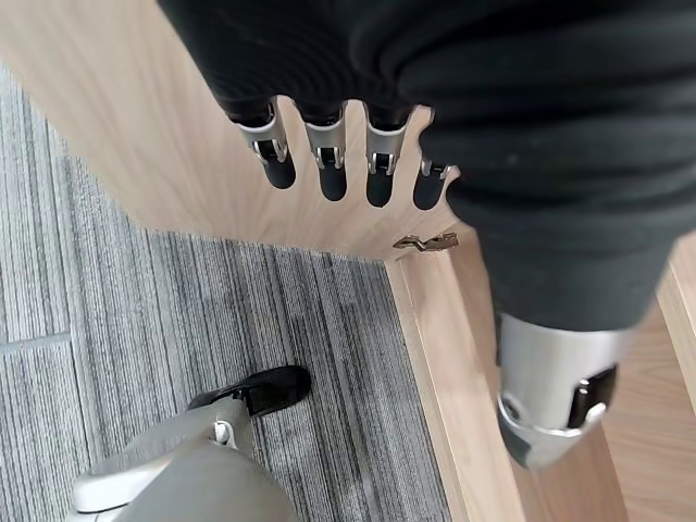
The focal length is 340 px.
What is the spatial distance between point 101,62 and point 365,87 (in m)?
0.240

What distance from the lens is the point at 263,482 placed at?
0.245 metres

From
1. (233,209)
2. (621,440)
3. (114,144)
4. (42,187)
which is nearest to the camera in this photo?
(114,144)

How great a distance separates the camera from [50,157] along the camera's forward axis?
52.6 centimetres

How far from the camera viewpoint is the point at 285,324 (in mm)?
579

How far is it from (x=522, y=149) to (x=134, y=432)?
2.017 ft

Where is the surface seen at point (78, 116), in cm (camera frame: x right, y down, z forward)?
(-21.9, -13.0, 26.9)

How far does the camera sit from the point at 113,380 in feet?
1.636

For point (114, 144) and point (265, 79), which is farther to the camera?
point (114, 144)

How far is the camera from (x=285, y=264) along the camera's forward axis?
0.596m

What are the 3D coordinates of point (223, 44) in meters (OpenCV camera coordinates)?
(-0.025, -0.045, 0.065)

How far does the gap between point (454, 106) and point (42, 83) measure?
1.042 ft

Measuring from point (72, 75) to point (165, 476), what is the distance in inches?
11.13

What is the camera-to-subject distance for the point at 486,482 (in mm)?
534

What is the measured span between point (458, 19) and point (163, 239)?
60.3 cm

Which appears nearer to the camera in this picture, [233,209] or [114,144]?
[114,144]

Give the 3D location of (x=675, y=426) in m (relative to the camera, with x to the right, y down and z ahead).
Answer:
(0.500, 0.229, 0.515)

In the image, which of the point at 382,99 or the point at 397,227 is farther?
the point at 397,227

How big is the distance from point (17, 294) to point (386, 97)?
63.9cm

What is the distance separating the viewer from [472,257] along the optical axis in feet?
1.940

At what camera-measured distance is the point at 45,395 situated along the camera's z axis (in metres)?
0.472

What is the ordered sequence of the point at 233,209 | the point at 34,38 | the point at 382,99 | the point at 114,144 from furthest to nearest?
the point at 233,209 → the point at 114,144 → the point at 34,38 → the point at 382,99

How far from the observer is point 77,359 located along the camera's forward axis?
1.611 ft
